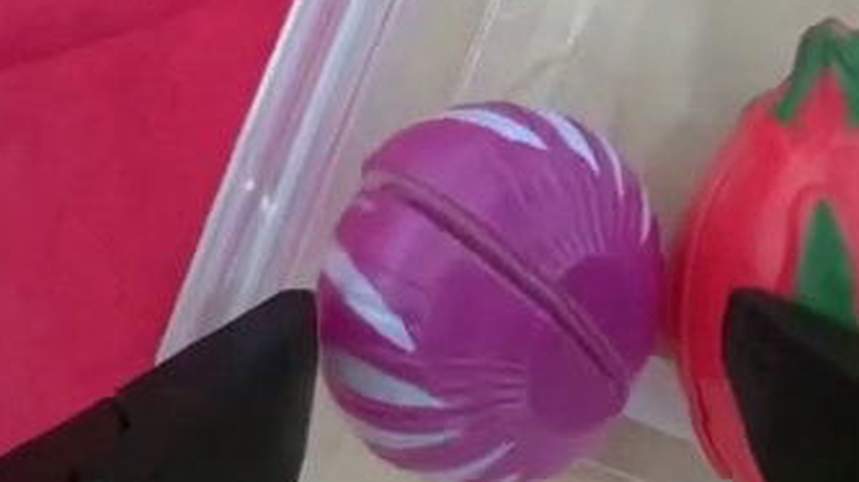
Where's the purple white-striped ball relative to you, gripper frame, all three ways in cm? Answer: left 0.5, up 0.8, back 0.5
